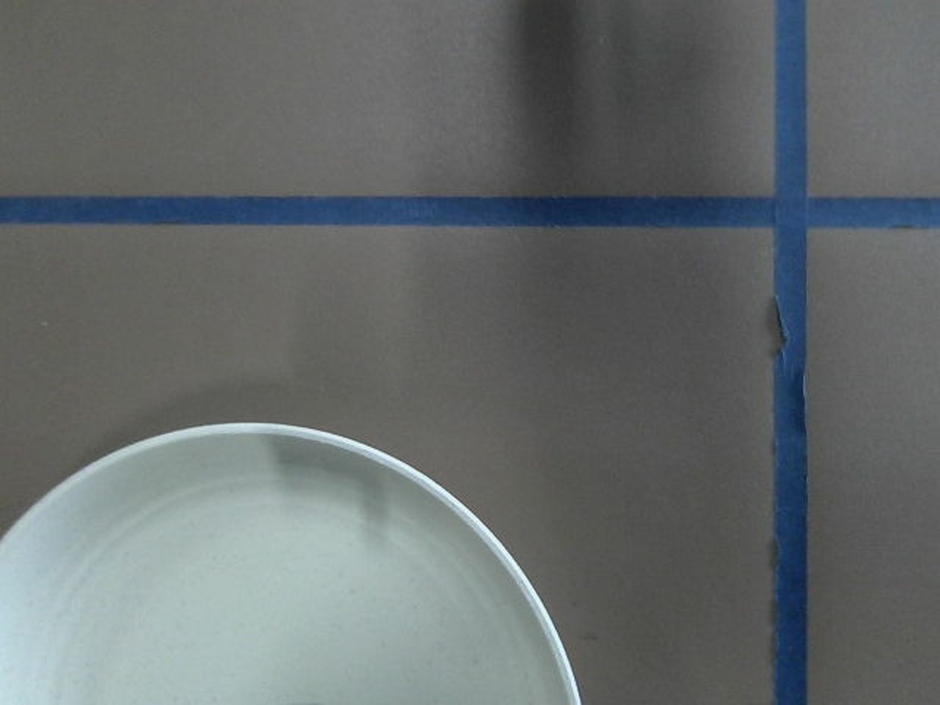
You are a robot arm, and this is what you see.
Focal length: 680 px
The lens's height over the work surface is 23 centimetres.
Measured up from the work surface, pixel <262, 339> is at 0 centimetres.
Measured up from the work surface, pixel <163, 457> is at 2 centimetres.
